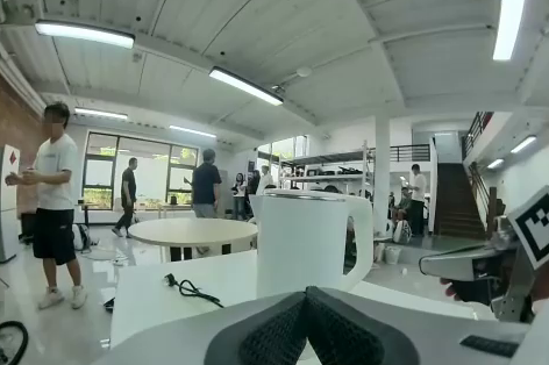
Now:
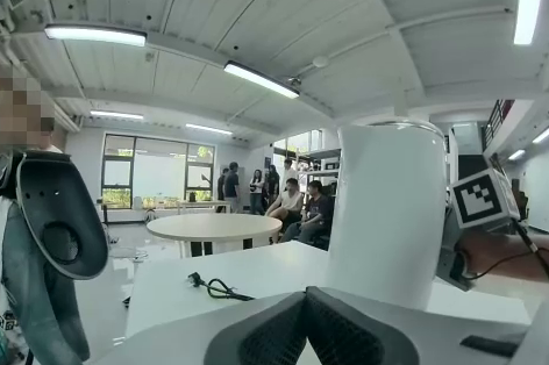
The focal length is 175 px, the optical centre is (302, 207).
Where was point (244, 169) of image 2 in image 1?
[227, 172]
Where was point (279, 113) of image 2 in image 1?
[263, 118]
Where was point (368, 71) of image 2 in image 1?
[351, 82]
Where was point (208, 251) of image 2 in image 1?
[188, 256]
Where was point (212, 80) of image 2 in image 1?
[197, 84]
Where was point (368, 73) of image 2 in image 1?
[350, 84]
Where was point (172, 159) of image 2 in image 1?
[155, 160]
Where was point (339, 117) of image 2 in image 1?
[322, 125]
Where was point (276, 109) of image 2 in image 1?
[260, 115]
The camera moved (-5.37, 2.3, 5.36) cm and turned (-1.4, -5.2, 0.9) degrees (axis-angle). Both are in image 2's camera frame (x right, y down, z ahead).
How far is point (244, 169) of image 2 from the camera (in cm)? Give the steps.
Same point in image 1: (227, 172)
Lens distortion: small
With the camera's turn undone = (227, 172) rotated by (1.4, 5.2, -0.9) degrees = (244, 170)
Shift in y = 170 - 169 = 1 px, too small to triangulate
Depth: about 525.3 cm
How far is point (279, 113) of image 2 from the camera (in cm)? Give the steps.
Same point in image 1: (263, 118)
Lens distortion: too large to triangulate
Depth: about 363.5 cm
